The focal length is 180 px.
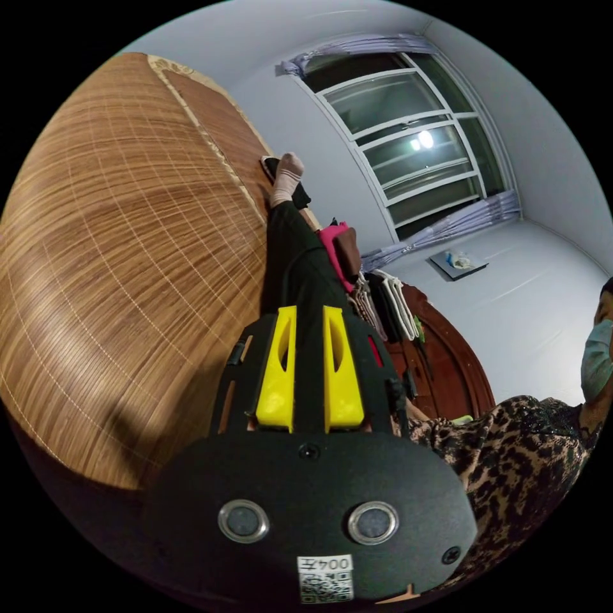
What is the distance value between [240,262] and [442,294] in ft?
5.692

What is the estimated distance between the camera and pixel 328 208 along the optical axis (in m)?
1.867

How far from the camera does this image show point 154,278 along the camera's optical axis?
0.210m

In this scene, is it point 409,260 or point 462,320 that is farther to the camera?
point 409,260

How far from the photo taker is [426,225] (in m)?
1.819

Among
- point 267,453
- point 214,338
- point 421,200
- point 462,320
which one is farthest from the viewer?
point 421,200

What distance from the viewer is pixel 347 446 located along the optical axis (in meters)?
0.047

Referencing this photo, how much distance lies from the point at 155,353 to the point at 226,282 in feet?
0.667

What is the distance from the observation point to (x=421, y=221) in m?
1.838

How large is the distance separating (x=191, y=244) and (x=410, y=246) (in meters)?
2.109

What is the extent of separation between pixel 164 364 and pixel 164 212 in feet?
0.897

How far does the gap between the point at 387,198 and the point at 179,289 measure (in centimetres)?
231.6

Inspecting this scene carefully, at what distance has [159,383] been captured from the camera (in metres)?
0.177

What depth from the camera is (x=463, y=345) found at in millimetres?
958

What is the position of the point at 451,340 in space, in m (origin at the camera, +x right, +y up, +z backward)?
(1.026, -0.204, -1.047)

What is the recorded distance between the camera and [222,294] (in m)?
0.329

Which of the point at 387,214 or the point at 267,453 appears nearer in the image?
the point at 267,453

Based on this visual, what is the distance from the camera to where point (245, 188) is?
52.8 cm

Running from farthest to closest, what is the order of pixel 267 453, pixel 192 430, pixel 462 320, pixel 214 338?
pixel 462 320
pixel 214 338
pixel 192 430
pixel 267 453

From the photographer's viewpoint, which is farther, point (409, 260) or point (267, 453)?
point (409, 260)

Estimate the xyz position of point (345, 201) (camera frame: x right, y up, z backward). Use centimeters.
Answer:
(42.2, 126.1, -179.7)

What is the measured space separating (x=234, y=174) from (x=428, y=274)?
1.976m

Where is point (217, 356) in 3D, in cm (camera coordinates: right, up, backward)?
(-15.5, -7.5, -27.7)
